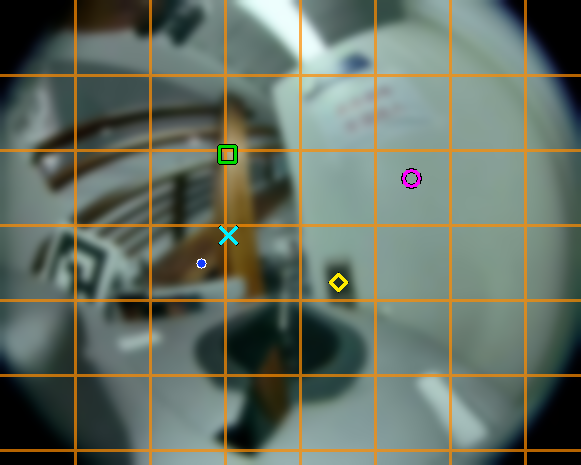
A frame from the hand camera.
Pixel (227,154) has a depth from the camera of 609 mm.
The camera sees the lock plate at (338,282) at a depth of 348 mm.
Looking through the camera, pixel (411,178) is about 246 mm away.
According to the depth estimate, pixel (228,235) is 551 mm from the camera.
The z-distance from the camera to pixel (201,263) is 557 mm.
